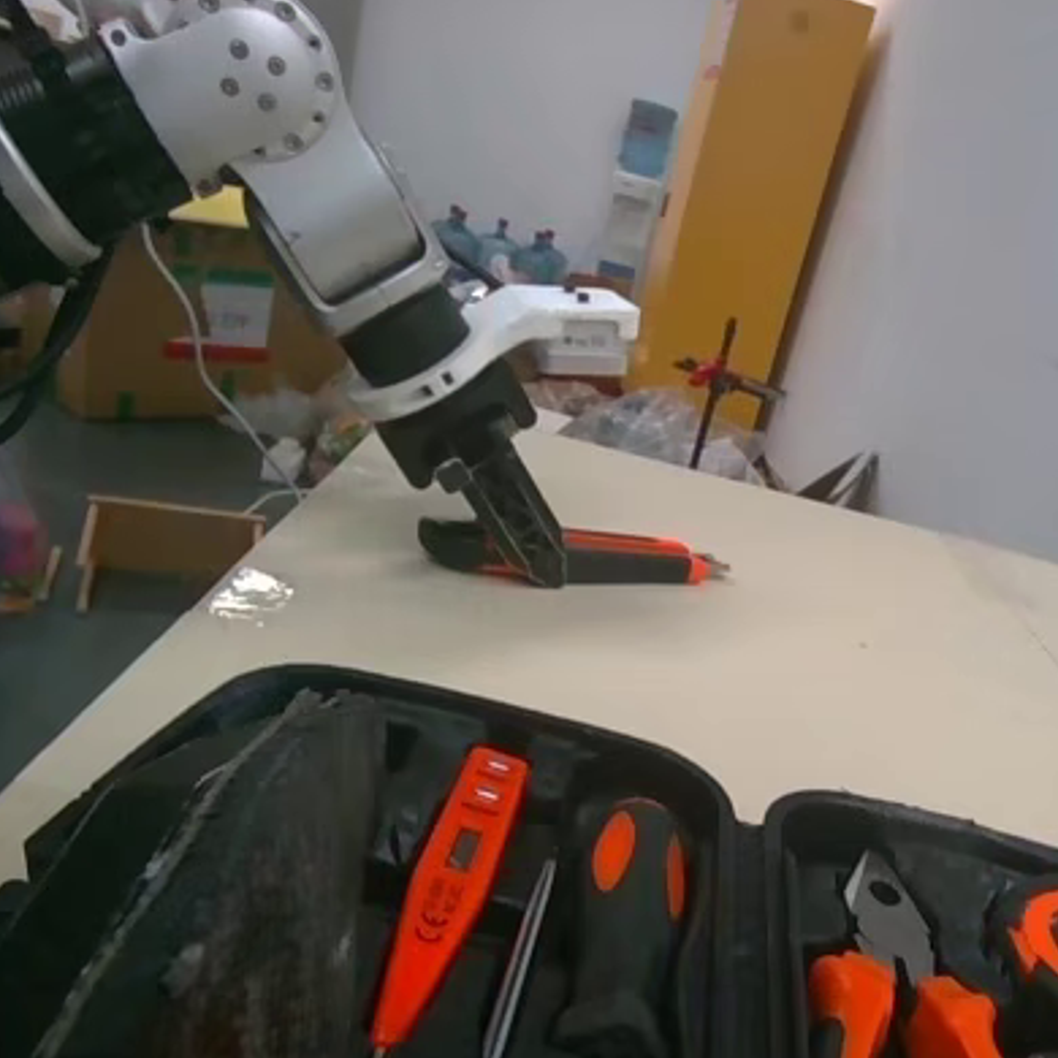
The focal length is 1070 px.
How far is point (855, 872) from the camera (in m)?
0.294
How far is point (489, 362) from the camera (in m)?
0.428
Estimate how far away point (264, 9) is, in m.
0.353
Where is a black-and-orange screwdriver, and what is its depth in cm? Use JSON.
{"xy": [633, 877], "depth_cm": 25.2}
